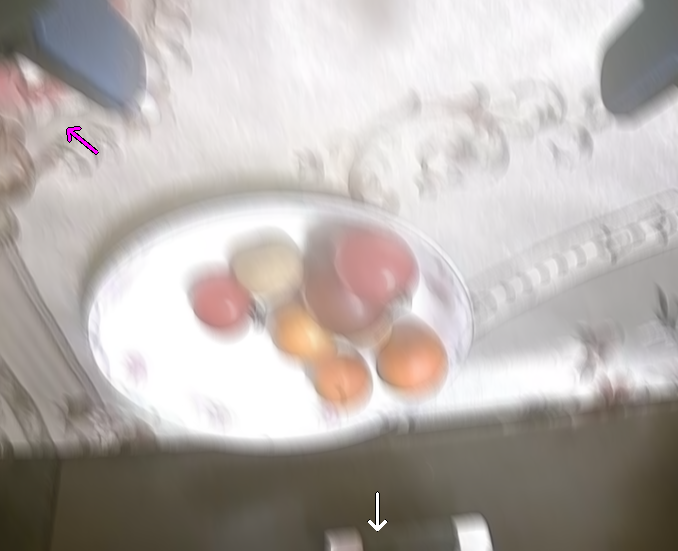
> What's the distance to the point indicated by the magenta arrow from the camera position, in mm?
262 millimeters
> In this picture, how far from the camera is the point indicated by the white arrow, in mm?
384 millimeters
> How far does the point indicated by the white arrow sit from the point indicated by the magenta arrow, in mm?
270 millimeters
